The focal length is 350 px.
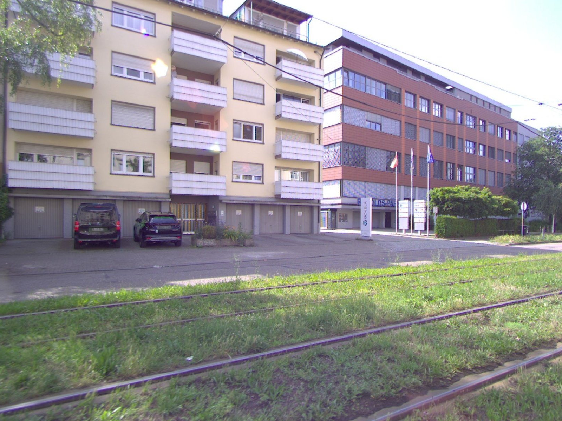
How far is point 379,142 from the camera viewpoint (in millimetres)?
44465

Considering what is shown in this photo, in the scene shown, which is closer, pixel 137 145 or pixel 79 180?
pixel 79 180

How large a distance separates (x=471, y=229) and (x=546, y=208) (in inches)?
669

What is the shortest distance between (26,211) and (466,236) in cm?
2908

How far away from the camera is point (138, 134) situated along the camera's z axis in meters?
21.1

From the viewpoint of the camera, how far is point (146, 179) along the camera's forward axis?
2137 cm

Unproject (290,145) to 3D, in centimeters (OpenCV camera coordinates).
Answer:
(70, -461, 2540)

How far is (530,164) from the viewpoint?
149 feet

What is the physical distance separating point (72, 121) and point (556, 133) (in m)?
55.0

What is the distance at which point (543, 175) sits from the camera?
43.8 metres

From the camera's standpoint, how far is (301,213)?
27.5 m

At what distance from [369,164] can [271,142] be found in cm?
2158

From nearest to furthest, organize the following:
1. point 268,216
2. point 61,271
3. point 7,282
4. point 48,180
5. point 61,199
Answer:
point 7,282 < point 61,271 < point 48,180 < point 61,199 < point 268,216

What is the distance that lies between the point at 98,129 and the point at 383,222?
36952mm

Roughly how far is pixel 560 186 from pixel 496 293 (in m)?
38.6

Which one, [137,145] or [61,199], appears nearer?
[61,199]

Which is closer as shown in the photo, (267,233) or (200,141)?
(200,141)

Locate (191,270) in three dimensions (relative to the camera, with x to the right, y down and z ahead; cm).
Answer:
(-268, 174, 1041)

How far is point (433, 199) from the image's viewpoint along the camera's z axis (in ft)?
94.8

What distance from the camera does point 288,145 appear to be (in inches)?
995

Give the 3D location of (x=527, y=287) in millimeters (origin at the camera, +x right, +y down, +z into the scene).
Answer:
(5149, 1550, 7193)

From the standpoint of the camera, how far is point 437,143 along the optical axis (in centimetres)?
5285

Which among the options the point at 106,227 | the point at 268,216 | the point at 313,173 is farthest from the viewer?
the point at 313,173
